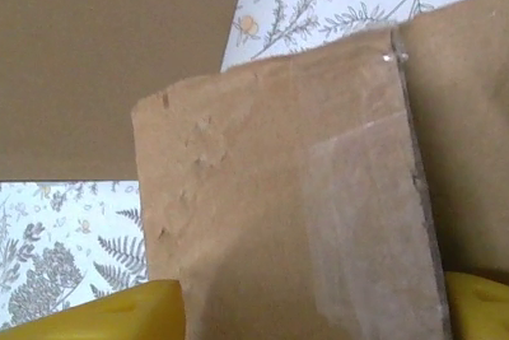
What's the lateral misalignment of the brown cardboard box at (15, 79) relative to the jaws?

Left: 0.128 m.

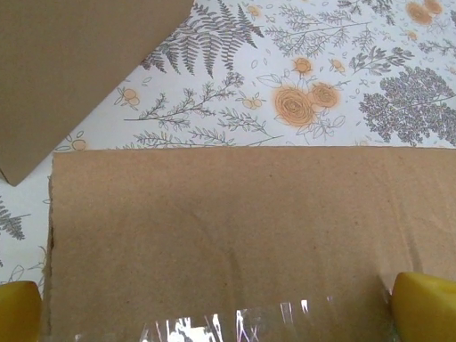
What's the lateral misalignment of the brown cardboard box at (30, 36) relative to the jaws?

Left: 0.078 m.

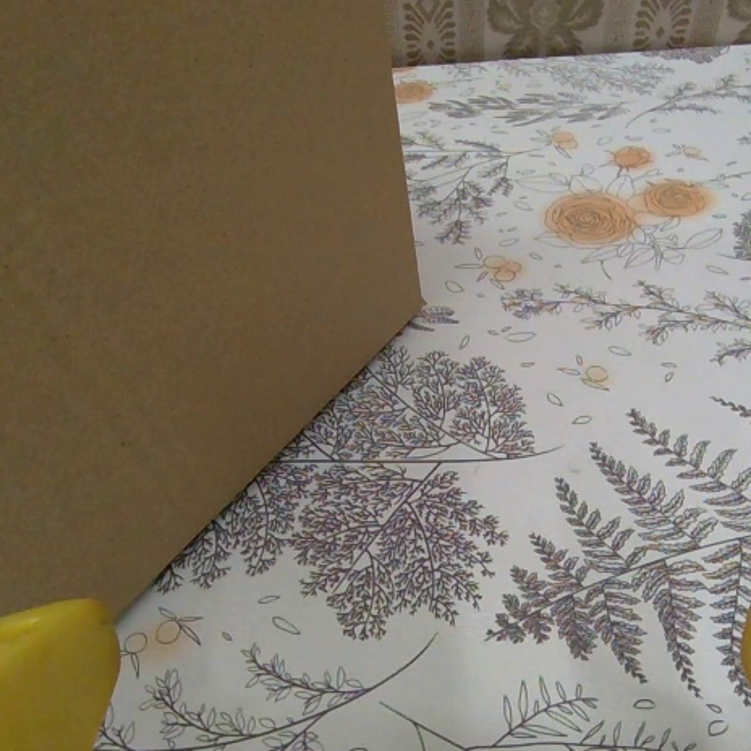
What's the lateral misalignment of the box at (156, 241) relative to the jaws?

Left: 0.058 m.

